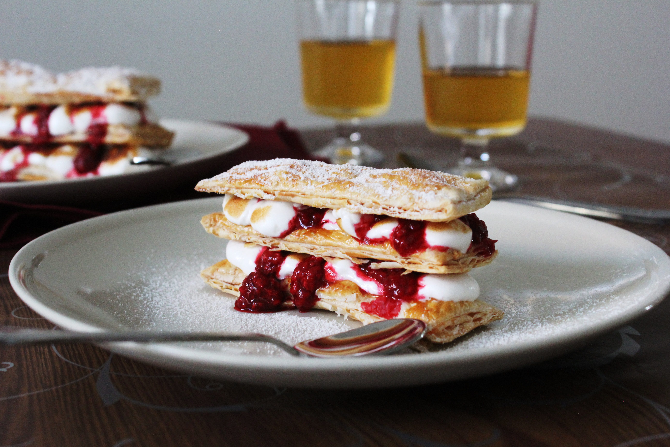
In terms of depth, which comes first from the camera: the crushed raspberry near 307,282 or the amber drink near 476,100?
From the camera's viewpoint, the closer of the crushed raspberry near 307,282 and the amber drink near 476,100 is the crushed raspberry.
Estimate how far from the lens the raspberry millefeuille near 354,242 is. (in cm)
From the viewpoint of this photo, the raspberry millefeuille near 354,242 is 38.8 centimetres away.
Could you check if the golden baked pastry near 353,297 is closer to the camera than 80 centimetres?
Yes.
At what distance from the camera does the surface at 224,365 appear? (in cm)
Seen from the camera, the surface at 224,365 lies at a depth of 29.2 centimetres.
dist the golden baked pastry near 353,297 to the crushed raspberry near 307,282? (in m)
The distance from the golden baked pastry near 353,297 to the crushed raspberry near 307,282 is 0.020 metres.
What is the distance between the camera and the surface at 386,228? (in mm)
The surface at 386,228 lies at roughly 381 millimetres from the camera.
